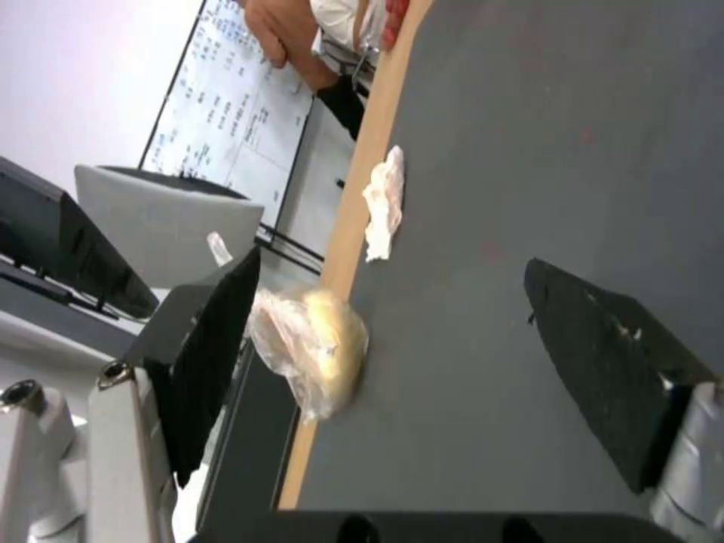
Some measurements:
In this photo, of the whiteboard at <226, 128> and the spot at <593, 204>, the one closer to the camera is the spot at <593, 204>.
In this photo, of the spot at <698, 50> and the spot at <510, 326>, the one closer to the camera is the spot at <698, 50>.
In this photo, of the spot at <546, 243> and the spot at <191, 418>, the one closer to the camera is the spot at <191, 418>.
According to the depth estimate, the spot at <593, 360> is 9.2 centimeters from the camera.
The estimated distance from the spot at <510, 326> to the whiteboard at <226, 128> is 297.3 centimeters.
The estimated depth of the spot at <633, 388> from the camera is 7.9 centimeters.
